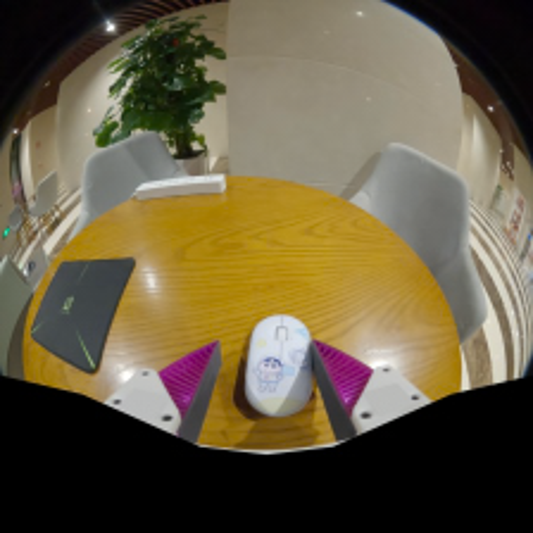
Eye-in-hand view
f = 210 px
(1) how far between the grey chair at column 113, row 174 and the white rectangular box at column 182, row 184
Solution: distance from the grey chair at column 113, row 174 to the white rectangular box at column 182, row 184 is roughly 74.4 cm
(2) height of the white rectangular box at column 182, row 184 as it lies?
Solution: The white rectangular box at column 182, row 184 stands 2.9 cm high.
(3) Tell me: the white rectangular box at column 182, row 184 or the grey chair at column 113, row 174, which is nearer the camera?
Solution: Between the white rectangular box at column 182, row 184 and the grey chair at column 113, row 174, the lens is nearest to the white rectangular box.
